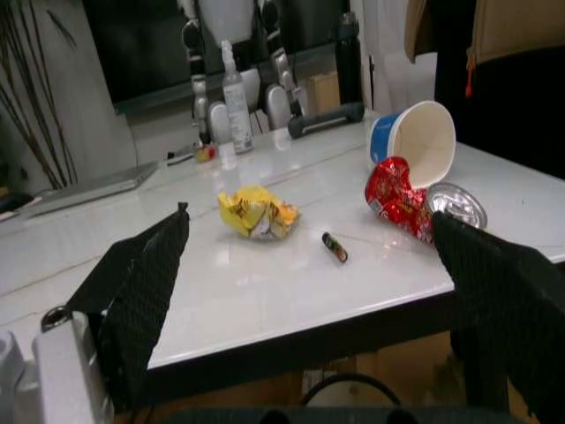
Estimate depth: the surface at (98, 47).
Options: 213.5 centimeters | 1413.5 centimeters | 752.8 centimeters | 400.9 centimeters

213.5 centimeters

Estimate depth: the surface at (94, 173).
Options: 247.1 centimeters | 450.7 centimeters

247.1 centimeters

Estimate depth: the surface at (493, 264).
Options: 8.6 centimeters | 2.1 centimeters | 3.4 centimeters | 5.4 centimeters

8.6 centimeters

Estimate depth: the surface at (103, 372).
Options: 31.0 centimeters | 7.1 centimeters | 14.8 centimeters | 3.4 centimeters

7.1 centimeters

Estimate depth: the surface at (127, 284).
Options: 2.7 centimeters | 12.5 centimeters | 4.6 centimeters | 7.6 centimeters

7.6 centimeters

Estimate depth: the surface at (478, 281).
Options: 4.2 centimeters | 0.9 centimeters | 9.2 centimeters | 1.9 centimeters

9.2 centimeters

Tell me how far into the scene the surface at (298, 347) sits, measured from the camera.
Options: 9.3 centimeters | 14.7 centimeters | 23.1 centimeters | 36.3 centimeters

23.1 centimeters

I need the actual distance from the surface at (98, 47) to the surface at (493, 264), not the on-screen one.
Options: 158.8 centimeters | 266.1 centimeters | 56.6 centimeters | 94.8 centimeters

266.1 centimeters

